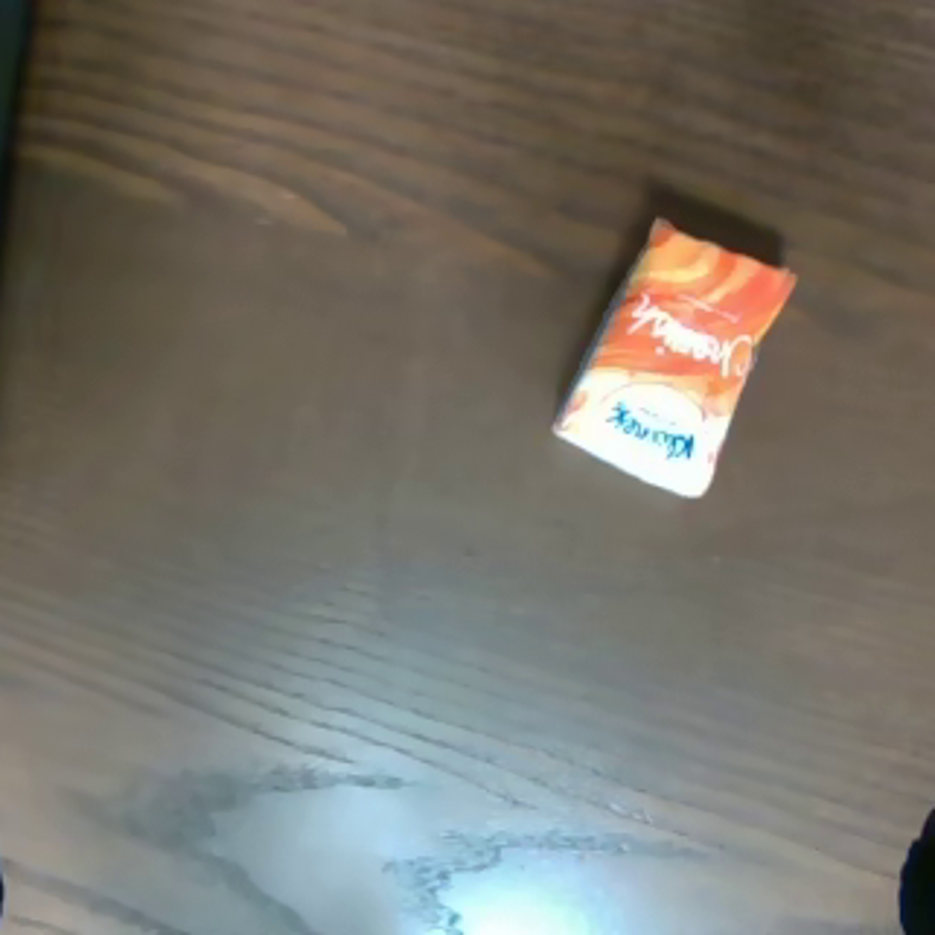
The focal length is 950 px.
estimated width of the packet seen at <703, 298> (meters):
0.045
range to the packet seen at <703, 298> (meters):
0.284
